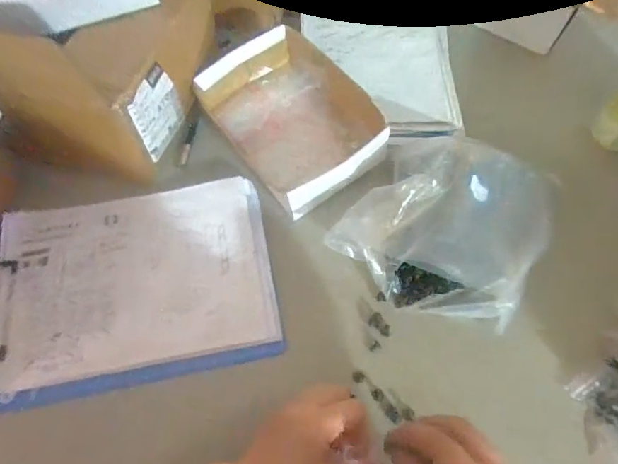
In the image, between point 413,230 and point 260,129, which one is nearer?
point 413,230

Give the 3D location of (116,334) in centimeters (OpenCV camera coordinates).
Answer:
(-20.5, 10.9, 46.7)

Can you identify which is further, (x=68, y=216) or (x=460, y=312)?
(x=68, y=216)

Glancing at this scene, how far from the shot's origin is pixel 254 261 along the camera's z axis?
0.517 metres

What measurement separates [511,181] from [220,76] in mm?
390

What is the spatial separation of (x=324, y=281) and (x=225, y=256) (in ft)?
0.395

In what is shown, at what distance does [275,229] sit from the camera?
21.32 inches

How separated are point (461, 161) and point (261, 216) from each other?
0.243m

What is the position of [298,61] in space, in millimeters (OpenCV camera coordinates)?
(-15, -229, 592)

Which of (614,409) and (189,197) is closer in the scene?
(614,409)

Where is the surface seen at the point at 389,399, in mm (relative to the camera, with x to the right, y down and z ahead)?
(84, 175, 460)

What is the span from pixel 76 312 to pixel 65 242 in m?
0.093

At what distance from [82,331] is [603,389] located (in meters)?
0.550

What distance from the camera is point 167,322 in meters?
0.475

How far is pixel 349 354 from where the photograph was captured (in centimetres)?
47.3

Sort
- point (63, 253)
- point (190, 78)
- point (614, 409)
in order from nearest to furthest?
point (614, 409) < point (63, 253) < point (190, 78)

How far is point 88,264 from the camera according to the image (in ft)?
1.673

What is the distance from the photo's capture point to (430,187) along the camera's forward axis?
484mm

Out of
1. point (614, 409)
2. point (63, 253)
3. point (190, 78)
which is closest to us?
point (614, 409)

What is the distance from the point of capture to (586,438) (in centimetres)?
44.3

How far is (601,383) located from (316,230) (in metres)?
0.348

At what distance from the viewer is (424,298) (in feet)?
1.591

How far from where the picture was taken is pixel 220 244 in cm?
52.7
